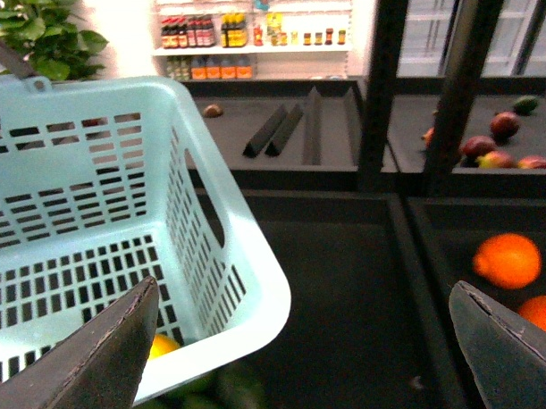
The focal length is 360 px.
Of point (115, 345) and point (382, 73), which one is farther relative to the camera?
point (382, 73)

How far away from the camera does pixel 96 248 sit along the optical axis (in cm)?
43.2

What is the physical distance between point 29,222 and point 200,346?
0.30 meters

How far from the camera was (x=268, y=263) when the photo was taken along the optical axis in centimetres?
24.2

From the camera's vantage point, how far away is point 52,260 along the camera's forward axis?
0.42 metres

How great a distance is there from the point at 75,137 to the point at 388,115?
0.54m

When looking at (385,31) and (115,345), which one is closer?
(115,345)

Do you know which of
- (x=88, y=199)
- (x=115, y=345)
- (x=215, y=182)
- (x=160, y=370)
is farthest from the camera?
(x=88, y=199)

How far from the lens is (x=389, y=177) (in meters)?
0.76

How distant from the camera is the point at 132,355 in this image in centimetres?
8.4

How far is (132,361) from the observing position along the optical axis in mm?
84

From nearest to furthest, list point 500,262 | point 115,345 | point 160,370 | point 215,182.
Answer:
1. point 115,345
2. point 160,370
3. point 215,182
4. point 500,262

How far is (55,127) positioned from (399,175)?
633 millimetres

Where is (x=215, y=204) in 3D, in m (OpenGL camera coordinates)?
(-0.046, 0.000, -0.287)

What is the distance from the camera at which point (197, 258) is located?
359 millimetres

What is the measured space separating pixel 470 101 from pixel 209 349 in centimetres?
66.2

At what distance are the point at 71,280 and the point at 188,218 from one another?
0.562 ft

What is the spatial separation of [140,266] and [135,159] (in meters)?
0.13

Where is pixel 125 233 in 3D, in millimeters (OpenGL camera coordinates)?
(-187, -37, -451)

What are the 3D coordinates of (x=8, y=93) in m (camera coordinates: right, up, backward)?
(-0.225, 0.095, -0.304)

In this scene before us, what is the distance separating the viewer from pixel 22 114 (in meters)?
0.32

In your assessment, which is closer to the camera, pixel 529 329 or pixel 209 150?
pixel 529 329

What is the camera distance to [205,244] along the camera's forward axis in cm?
32.8
